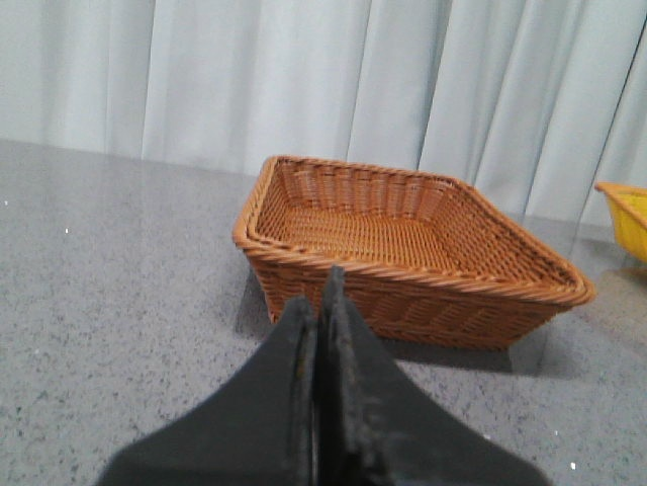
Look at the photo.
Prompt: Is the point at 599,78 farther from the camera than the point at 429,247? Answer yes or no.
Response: Yes

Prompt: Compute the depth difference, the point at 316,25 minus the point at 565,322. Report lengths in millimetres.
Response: My estimate is 289mm.

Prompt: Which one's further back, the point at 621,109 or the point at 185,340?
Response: The farther one is the point at 621,109.

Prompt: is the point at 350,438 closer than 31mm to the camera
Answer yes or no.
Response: No

